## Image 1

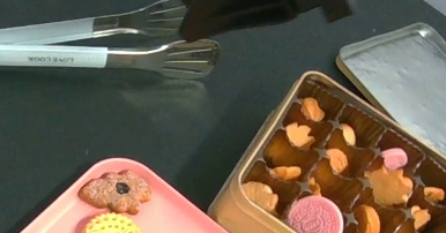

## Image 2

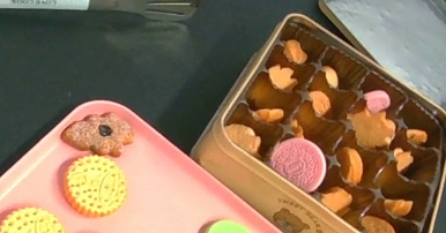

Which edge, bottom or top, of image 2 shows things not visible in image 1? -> bottom
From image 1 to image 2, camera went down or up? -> down
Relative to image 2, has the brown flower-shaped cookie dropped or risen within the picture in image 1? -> dropped
